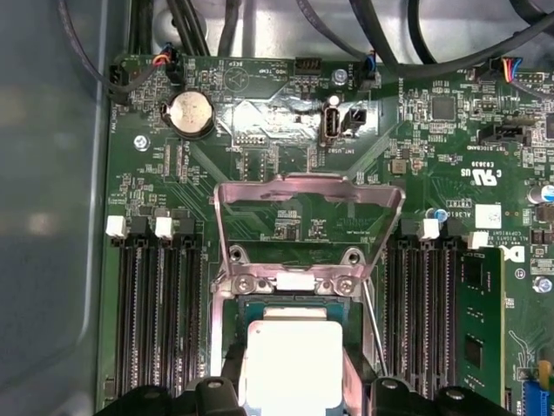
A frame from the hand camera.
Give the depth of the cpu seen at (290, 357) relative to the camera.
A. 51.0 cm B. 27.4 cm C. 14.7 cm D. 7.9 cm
C.

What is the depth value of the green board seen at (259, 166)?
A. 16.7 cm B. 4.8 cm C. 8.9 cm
A.

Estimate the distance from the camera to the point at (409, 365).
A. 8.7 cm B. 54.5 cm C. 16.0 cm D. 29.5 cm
C.

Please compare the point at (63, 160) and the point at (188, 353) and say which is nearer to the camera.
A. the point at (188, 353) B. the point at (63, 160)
B.

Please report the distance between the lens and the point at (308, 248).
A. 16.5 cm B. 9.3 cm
A.

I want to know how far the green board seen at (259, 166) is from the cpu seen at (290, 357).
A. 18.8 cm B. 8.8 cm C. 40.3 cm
B.

